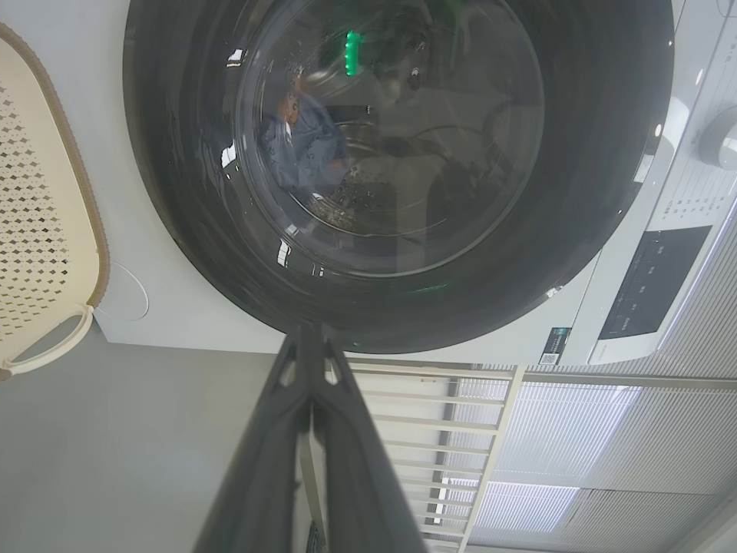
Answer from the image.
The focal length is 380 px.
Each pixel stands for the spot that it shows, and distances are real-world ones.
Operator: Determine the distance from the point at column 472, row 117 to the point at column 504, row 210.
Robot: 98 mm
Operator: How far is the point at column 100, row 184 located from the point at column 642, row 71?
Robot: 526 mm
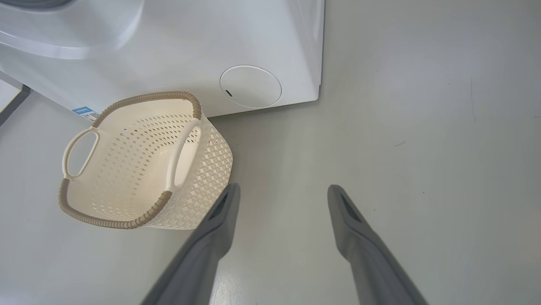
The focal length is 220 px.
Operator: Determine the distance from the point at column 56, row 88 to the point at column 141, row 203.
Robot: 293 mm
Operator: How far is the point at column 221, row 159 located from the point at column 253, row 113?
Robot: 134 mm
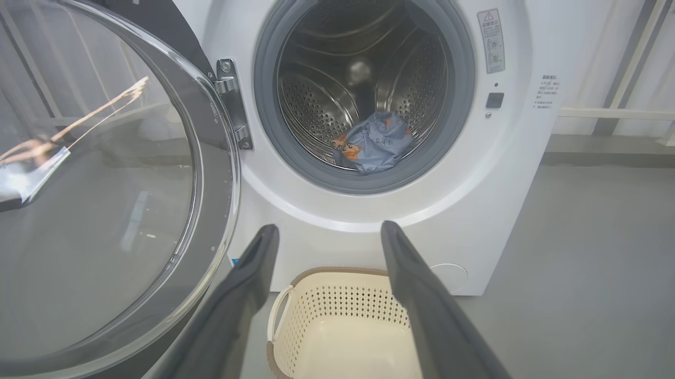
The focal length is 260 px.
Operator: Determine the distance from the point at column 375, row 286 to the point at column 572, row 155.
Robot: 1226 mm
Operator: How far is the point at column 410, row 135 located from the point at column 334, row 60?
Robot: 299 mm
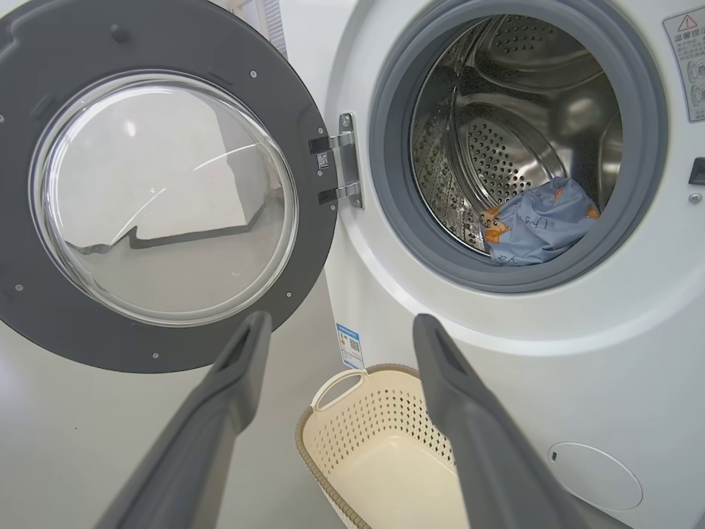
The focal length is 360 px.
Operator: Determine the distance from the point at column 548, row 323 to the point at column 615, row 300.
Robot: 78 mm
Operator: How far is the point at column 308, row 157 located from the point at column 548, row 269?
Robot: 321 mm
